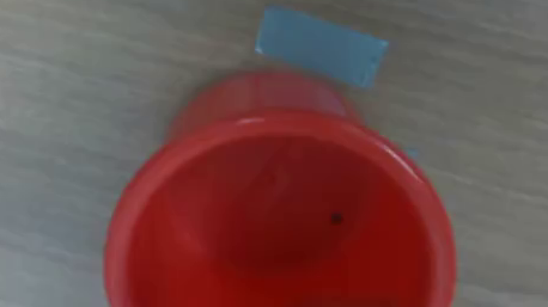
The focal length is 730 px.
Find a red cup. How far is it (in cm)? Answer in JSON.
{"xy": [274, 207], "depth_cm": 26.9}
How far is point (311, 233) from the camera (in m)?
0.270
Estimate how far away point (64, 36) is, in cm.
25.7
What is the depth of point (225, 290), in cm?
26.3
